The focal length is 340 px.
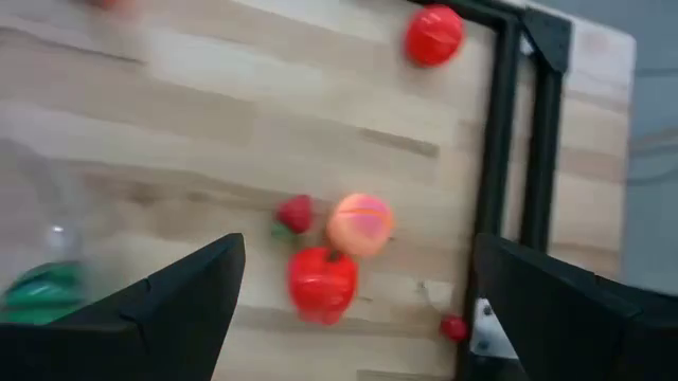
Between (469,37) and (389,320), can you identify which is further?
(469,37)

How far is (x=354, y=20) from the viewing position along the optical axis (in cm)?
33.6

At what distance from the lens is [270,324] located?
0.980ft

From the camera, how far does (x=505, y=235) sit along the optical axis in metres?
0.35

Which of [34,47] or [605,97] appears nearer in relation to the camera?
[34,47]

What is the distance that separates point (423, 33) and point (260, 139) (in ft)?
0.58

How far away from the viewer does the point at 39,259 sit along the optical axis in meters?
0.27

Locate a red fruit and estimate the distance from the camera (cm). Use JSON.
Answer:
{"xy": [323, 285], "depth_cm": 26.5}

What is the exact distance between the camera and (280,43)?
320mm

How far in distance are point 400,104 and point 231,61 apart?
163 mm

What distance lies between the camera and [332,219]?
0.950 ft

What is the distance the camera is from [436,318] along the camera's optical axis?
1.083ft

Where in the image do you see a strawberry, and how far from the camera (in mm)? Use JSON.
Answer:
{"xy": [295, 215], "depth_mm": 284}

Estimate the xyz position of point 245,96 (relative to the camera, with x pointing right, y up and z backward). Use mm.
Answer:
(-82, 82, -309)

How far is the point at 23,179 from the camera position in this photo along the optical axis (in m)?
0.27

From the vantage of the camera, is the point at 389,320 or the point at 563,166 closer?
the point at 389,320

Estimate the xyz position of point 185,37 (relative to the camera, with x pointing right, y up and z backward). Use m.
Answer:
(-0.133, 0.133, -0.303)

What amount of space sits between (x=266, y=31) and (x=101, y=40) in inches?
5.44

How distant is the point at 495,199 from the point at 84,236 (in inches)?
14.25
